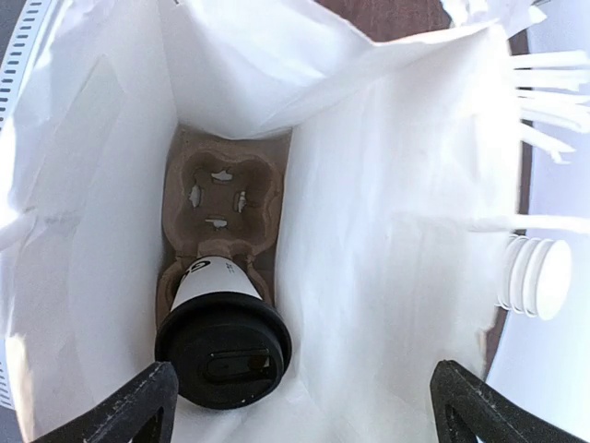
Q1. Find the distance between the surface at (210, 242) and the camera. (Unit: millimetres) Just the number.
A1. 277

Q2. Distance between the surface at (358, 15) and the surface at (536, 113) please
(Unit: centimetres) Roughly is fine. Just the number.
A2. 25

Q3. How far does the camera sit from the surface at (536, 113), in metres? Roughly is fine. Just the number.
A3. 0.22

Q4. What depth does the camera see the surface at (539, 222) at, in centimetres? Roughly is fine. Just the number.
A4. 48

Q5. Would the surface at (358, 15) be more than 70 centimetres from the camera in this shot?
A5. No.

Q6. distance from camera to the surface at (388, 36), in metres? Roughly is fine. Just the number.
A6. 0.36

